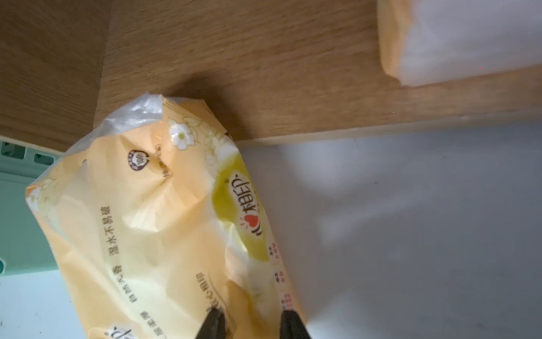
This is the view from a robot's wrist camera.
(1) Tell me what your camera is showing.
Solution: A pale yellow plastic tissue pack with Chinese writing is near your dark gripper tips, beside a wooden surface with part of another packet on it and a pale green plastic object at the left.
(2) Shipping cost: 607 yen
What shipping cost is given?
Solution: 607 yen
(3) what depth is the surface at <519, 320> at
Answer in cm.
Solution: 9.9 centimeters
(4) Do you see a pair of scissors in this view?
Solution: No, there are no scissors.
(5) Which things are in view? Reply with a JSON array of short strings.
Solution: ["yellow plastic tissue pack", "white and orange packet", "wooden surface", "pale green plastic object", "light grey surface", "dark gripper tips"]
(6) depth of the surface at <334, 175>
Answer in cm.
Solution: 13.1 centimeters
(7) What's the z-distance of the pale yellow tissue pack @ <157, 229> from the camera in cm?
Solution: 9.4 centimeters
